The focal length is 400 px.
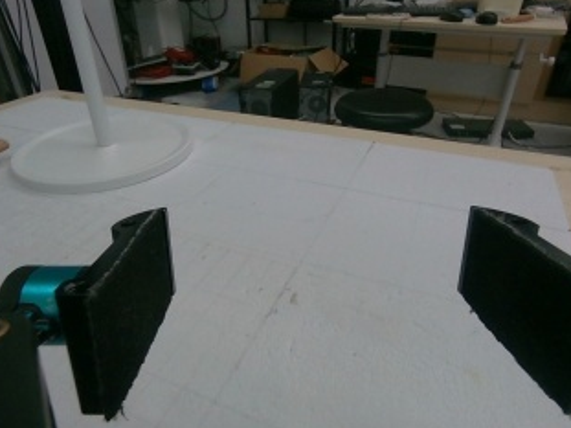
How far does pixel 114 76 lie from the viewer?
2426 millimetres

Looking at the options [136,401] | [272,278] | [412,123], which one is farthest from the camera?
[412,123]

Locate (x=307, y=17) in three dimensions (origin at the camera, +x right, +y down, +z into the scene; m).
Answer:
(0.166, -1.502, 3.053)

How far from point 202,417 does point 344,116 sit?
3.877 feet

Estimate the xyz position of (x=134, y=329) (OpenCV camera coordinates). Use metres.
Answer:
(-0.030, 0.023, 0.078)

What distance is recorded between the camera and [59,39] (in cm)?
131.7

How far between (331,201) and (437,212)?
97 mm

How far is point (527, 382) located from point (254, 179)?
29.3 cm

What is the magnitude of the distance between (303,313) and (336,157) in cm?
24.5

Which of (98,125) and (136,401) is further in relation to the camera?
(98,125)

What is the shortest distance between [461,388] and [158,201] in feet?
0.97

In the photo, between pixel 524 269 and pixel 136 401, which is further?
pixel 136 401

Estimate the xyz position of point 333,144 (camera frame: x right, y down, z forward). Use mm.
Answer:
(59, -87, 499)

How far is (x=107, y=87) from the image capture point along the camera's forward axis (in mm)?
2362

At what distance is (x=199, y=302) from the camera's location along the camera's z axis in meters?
0.27

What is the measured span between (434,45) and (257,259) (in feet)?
7.00

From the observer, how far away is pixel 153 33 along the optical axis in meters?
3.12

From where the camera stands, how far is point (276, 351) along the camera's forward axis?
23.7cm

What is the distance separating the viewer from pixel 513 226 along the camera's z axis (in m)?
0.09

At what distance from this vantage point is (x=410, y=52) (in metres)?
2.05

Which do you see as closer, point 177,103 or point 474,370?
point 474,370

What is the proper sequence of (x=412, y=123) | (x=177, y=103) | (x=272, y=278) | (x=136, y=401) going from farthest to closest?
(x=177, y=103)
(x=412, y=123)
(x=272, y=278)
(x=136, y=401)

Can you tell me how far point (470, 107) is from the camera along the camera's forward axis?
2.28 m
